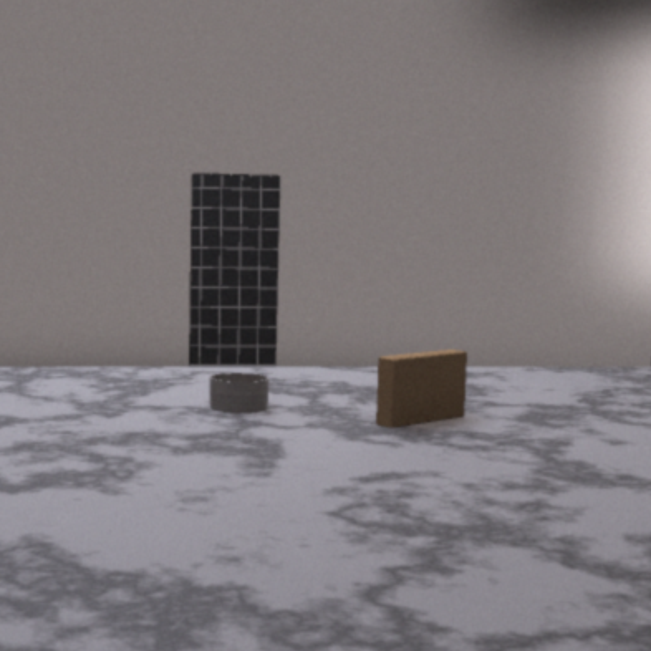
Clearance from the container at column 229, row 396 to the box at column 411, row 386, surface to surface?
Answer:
8 cm
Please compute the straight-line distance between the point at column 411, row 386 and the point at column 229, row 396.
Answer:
13 cm
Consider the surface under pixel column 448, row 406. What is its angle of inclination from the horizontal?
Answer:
90°
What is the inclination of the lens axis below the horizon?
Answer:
6°
